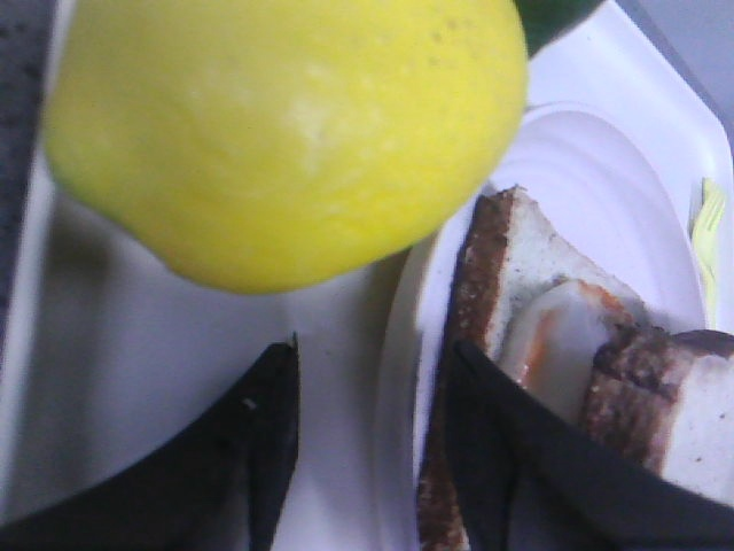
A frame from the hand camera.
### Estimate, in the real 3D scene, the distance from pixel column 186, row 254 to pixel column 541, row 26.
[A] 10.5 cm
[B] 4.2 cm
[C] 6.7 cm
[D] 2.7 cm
[A]

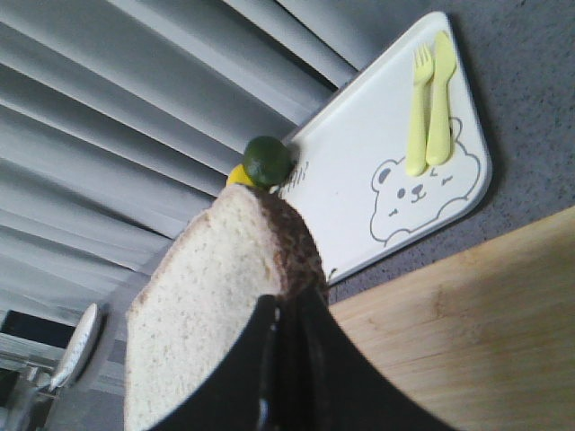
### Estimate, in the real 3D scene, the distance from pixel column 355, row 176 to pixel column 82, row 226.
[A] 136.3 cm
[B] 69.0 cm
[B]

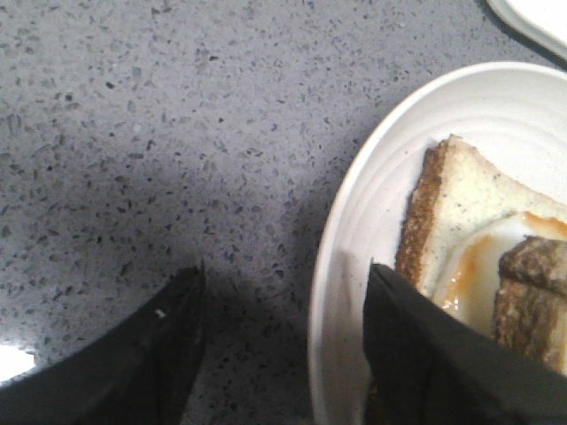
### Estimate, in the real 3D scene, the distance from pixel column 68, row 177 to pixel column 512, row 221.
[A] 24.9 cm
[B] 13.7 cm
[B]

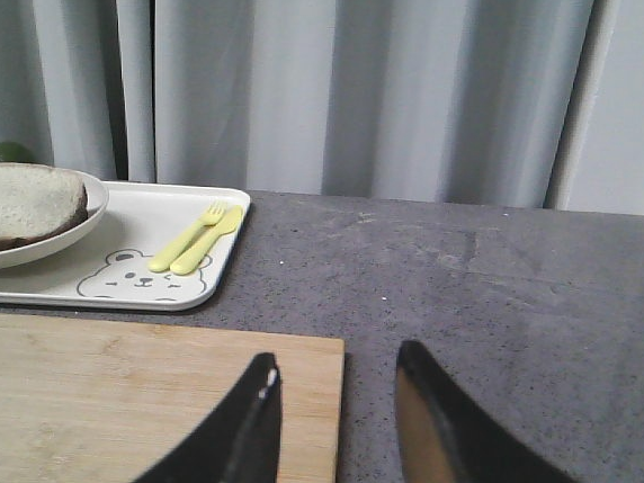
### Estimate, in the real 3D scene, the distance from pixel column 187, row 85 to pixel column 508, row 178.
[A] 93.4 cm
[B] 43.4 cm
[B]

